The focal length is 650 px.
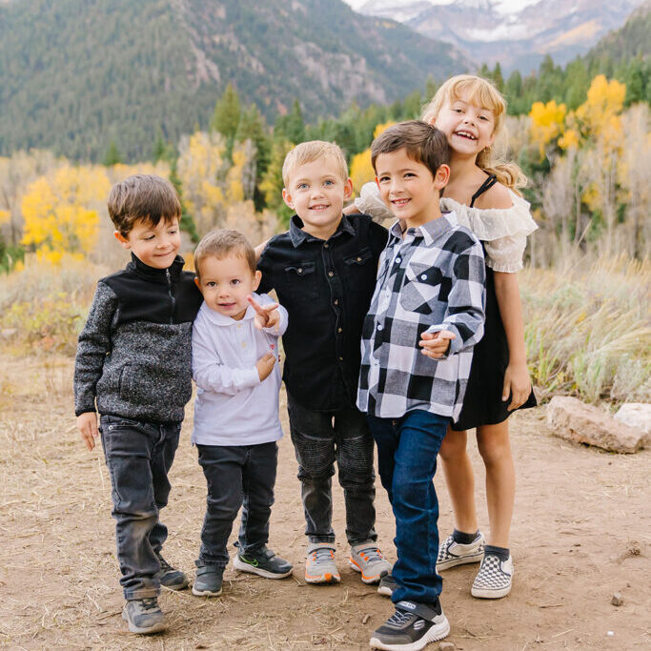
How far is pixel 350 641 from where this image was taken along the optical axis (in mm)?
2311

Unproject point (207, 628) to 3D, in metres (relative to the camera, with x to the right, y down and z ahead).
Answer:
(-0.45, 1.14, 2.45)

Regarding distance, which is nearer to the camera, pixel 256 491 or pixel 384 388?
pixel 384 388

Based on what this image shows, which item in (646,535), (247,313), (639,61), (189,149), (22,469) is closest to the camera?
(247,313)

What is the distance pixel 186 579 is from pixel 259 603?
372mm

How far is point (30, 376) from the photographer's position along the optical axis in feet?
22.8

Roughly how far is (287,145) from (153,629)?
142 feet

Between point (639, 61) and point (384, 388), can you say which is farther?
point (639, 61)

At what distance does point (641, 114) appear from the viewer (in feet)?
102

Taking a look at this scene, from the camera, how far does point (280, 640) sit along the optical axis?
2.34 meters

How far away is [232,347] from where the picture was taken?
2.61 metres

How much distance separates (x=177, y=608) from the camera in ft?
8.52

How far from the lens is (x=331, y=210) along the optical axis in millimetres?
2551

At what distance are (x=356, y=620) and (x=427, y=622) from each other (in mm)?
351

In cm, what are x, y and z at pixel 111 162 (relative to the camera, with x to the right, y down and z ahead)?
(-1931, -1474, 5862)

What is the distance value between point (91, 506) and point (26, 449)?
1.30 m

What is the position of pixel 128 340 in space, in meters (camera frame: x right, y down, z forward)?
(-0.74, 0.06, 2.43)

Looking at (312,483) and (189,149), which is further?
(189,149)

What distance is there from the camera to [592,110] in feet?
115

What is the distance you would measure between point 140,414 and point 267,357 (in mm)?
536

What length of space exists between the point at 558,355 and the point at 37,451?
4318mm

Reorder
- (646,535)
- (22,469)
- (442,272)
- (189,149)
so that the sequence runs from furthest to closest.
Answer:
(189,149), (22,469), (646,535), (442,272)

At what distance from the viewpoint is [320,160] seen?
8.29 ft
